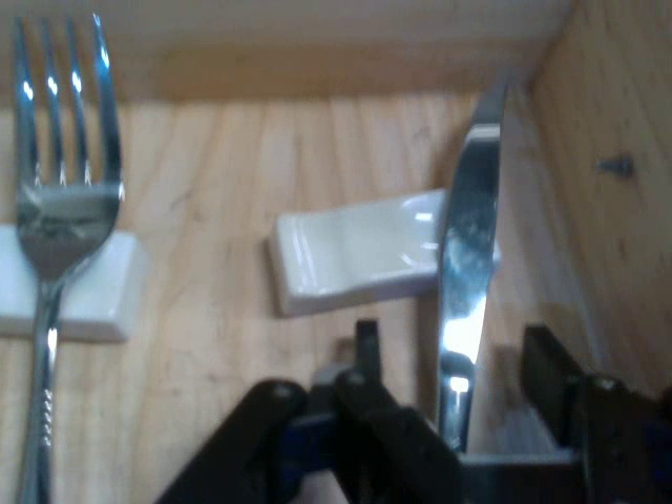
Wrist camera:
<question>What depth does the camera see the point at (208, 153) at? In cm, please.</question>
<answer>23.8 cm</answer>
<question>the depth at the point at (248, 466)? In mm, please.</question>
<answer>107 mm</answer>
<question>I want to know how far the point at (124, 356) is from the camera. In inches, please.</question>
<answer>7.9 in</answer>
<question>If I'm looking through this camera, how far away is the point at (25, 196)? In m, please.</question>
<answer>0.193 m</answer>
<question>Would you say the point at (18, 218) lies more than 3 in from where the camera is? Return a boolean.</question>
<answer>True</answer>
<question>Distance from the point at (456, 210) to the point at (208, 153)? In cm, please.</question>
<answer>9.5 cm</answer>
